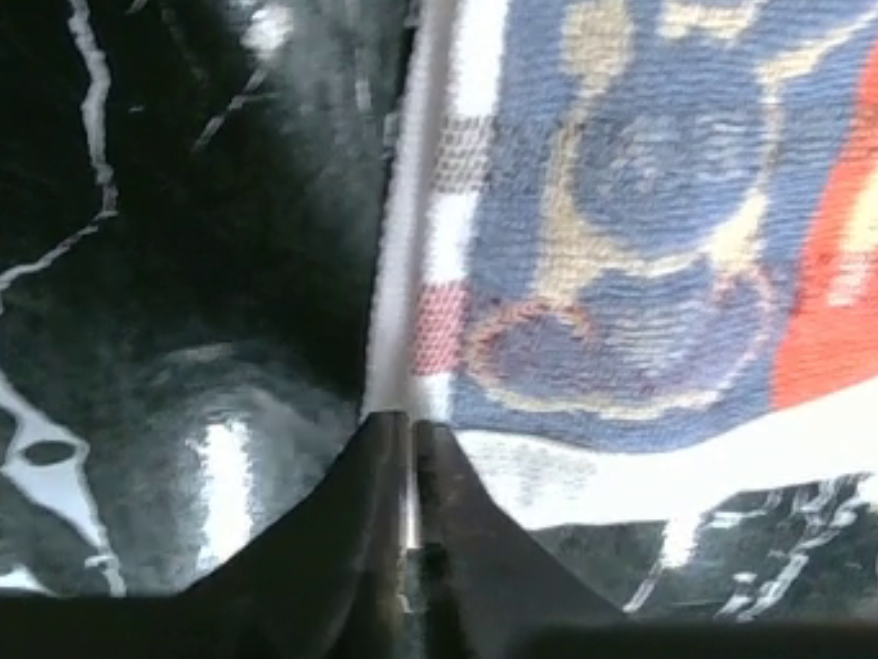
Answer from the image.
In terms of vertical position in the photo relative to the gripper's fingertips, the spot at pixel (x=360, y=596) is further down.
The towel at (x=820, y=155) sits 7.4 cm from the gripper's fingertips.
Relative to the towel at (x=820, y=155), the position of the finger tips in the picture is lower.
